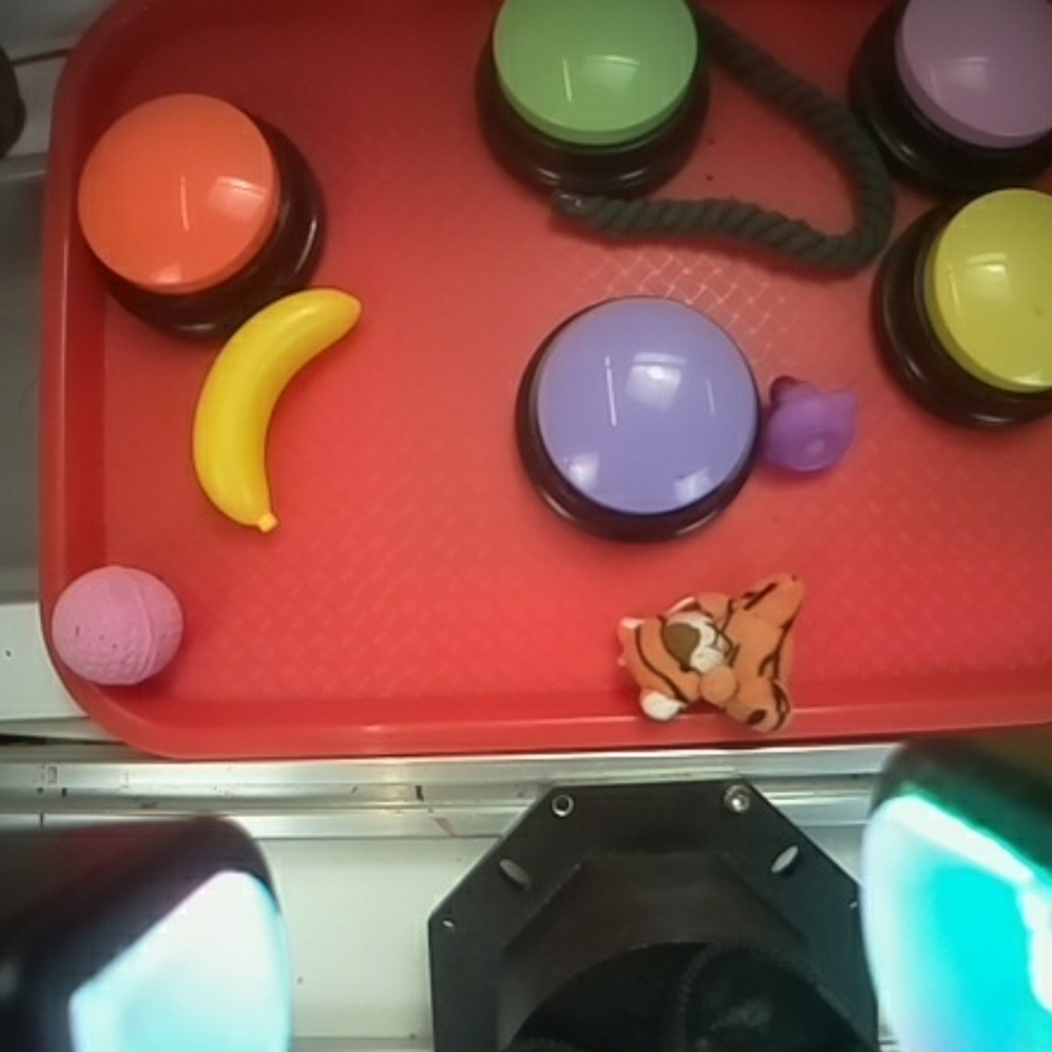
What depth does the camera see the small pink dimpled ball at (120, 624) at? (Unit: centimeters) About 25.7 centimeters from the camera.
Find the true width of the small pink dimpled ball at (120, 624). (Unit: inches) About 1.7 inches across.
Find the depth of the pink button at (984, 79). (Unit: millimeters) Its depth is about 264 millimeters.
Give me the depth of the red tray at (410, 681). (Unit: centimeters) The depth is 28.8 centimeters.
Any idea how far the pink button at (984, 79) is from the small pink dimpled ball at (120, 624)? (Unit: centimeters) Around 35.5 centimeters, point to point.
